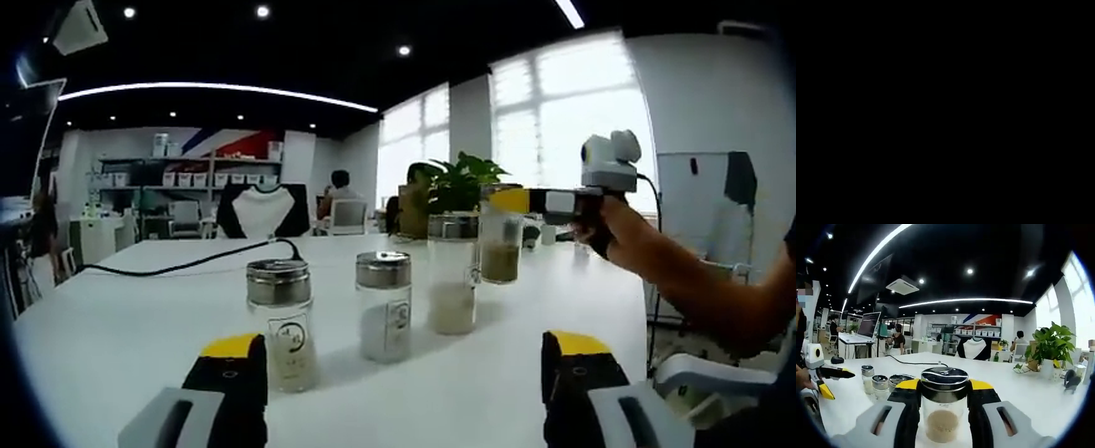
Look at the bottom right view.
<question>Can you estimate how far the seasoning bottle at (944, 411) is from the spot at (965, 261)?</question>
<answer>282.2 cm</answer>
<question>camera to the seasoning bottle at (944, 411) distance pls</question>
<answer>8.0 cm</answer>
<question>Does the camera see the spot at (903, 382) at a greater distance than the spot at (1011, 331)? Answer yes or no.</question>
<answer>no</answer>
<question>What is the distance between the camera and the spot at (929, 400)?</question>
<answer>8.5 cm</answer>
<question>distance from camera to the spot at (928, 381)?</question>
<answer>8.6 cm</answer>
<question>depth from camera for the spot at (965, 264)</question>
<answer>209.5 cm</answer>
<question>I want to know how far the spot at (1019, 342) is from the camera.</question>
<answer>193.5 cm</answer>
<question>For this image, determine the depth of the spot at (965, 261).</question>
<answer>198.3 cm</answer>
